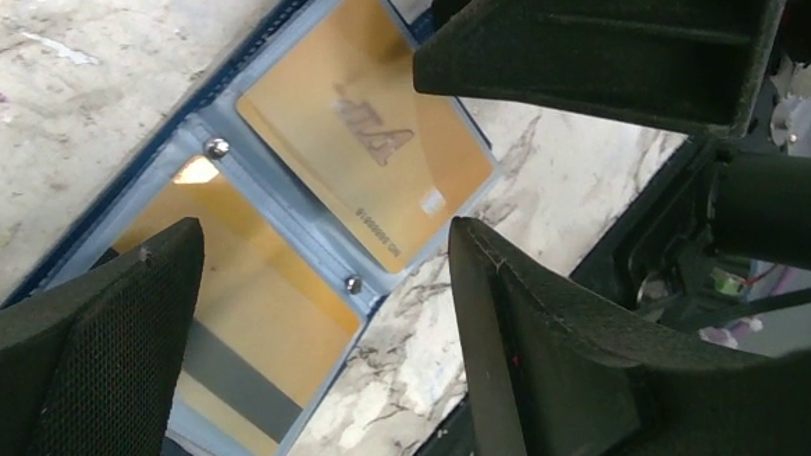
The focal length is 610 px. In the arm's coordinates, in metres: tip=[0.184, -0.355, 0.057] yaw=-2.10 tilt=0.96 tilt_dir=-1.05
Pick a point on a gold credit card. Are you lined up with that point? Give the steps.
Gold credit card: pixel (380, 146)
Where the gripper would land if lowered vertically: (253, 208)
Offset right in the picture: about 0.047 m
Offset up in the picture: about 0.016 m
Picture right, in the arm's axes = (cos(yaw), sin(yaw)) = (cos(-2.10), sin(-2.10)) = (-0.505, -0.863)
Picture up, in the arm's axes = (-sin(yaw), cos(yaw)) = (0.863, -0.505)
Move = offset right * picture right + offset up * picture up = 0.047 * (-0.505, -0.863) + 0.016 * (0.863, -0.505) = (-0.010, -0.049) m
Goal = tip + move = (0.184, -0.355) + (-0.010, -0.049) = (0.174, -0.404) m
Distance to move = sqrt((-0.010)^2 + (-0.049)^2) = 0.050 m
Lined up (within 0.02 m)? 0.050 >= 0.02, so no
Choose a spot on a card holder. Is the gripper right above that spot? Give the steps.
Card holder: pixel (322, 164)
Where the gripper would land if lowered vertically: (253, 208)
Offset right in the picture: about 0.023 m
Offset up in the picture: about 0.011 m
Picture right, in the arm's axes = (cos(yaw), sin(yaw)) = (cos(-2.10), sin(-2.10)) = (-0.505, -0.863)
Picture up, in the arm's axes = (-sin(yaw), cos(yaw)) = (0.863, -0.505)
Move = offset right * picture right + offset up * picture up = 0.023 * (-0.505, -0.863) + 0.011 * (0.863, -0.505) = (-0.002, -0.025) m
Goal = tip + move = (0.184, -0.355) + (-0.002, -0.025) = (0.182, -0.380) m
Distance to move = sqrt((-0.002)^2 + (-0.025)^2) = 0.025 m
Lined up (within 0.02 m)? 0.025 >= 0.02, so no
